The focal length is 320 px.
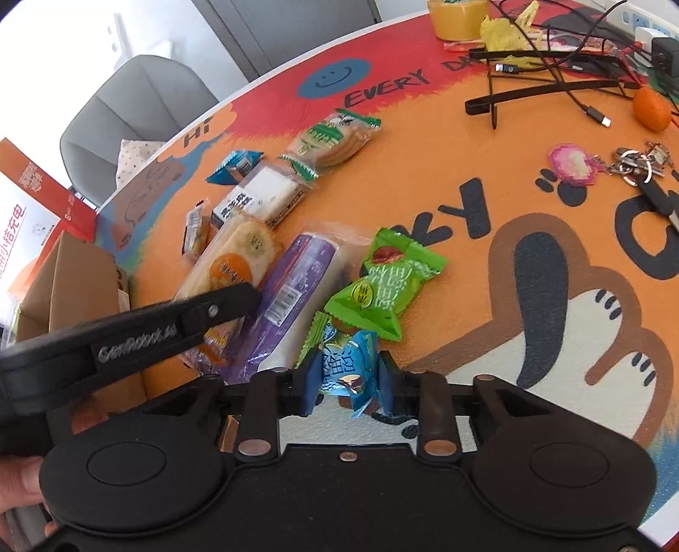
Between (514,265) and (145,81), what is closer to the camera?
(514,265)

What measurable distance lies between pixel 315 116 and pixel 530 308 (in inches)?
10.63

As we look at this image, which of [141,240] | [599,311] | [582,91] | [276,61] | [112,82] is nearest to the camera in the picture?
[599,311]

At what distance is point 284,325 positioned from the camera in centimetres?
17.0

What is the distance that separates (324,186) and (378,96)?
124 millimetres

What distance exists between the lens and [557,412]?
0.06m

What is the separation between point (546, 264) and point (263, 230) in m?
0.17

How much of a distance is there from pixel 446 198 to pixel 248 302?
0.14 meters

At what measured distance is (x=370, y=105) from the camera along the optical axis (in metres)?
0.28

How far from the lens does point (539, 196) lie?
18.0cm

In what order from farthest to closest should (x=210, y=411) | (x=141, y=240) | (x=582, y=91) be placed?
1. (x=141, y=240)
2. (x=582, y=91)
3. (x=210, y=411)

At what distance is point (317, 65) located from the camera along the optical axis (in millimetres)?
361

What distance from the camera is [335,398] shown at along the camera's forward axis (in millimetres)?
174

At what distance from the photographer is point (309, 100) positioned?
12.55 inches

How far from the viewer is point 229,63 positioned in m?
1.40

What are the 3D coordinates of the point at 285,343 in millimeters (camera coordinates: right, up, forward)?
(-35, -35, 170)

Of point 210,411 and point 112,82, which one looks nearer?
point 210,411

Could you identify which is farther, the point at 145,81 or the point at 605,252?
the point at 145,81

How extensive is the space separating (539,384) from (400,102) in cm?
26.2

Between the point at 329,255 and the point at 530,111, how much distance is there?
0.703ft

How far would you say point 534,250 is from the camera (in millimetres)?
168

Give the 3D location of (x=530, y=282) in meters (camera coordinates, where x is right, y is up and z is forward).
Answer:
(0.105, -0.001, 0.162)

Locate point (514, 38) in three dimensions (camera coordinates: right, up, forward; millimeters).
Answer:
(174, 254, 225)
